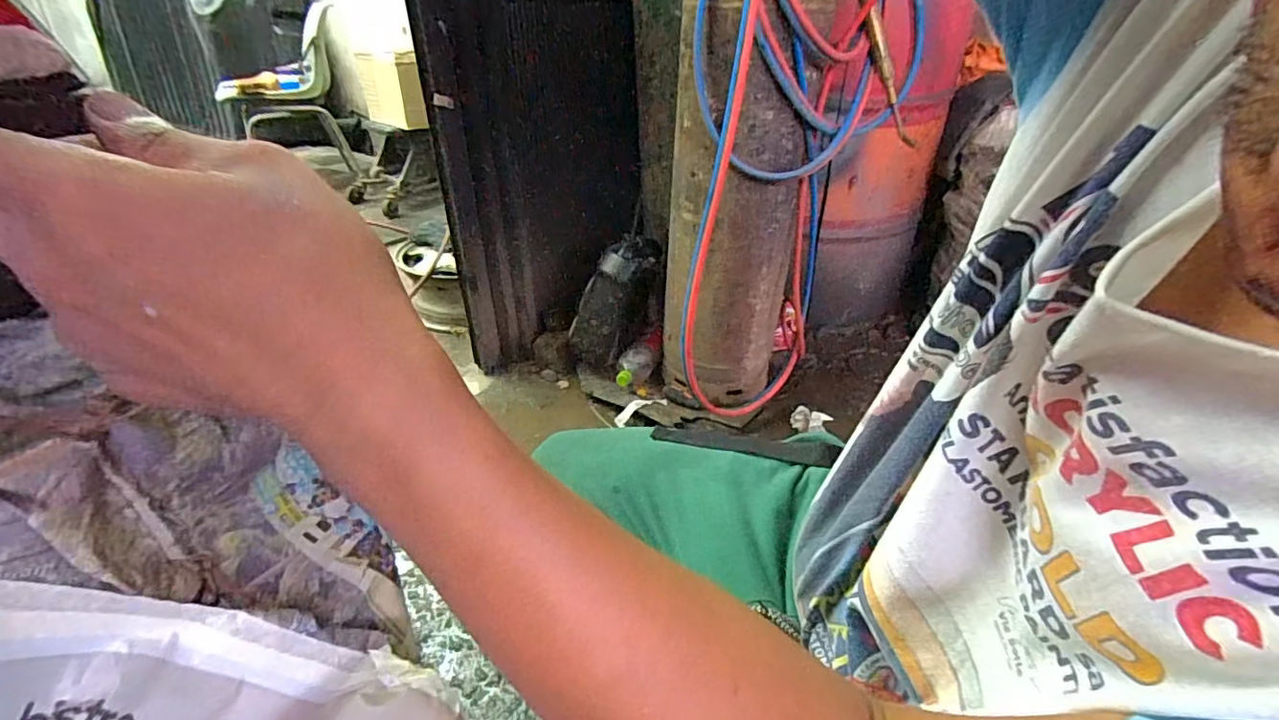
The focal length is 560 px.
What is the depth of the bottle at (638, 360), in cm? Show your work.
Edges: (662, 333), (615, 381)
Real span ≈ 15.5 cm
Span in the image = √((662 - 615)² + (381 - 333)²) = 67 px
Distance from the camera = focal length × real span / span in the image = 560 × 15.5 / 67 = 129.6 cm
